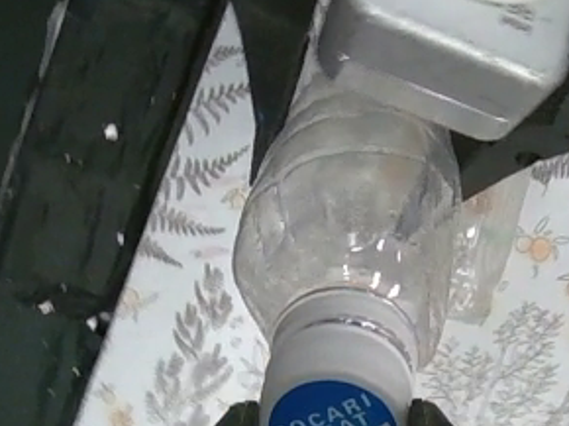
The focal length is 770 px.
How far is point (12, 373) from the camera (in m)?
0.390
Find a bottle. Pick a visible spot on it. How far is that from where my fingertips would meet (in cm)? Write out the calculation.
Where the fingertips would meet: pixel (336, 420), depth ≈ 14.9 cm
Bottle: pixel (350, 213), depth ≈ 18.0 cm
Forward = object depth - fingertip depth = 18.0 - 14.9 = 3.1 cm
Right of the fingertips ≈ 0.3 cm
Down from the fingertips ≈ -4.4 cm
Total distance = √(forward² + right² + down²) = √(3.1² + 0.3² + (-4.4)²) = 5.4 cm
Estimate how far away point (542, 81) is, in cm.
13.2
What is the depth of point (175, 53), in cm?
37.9
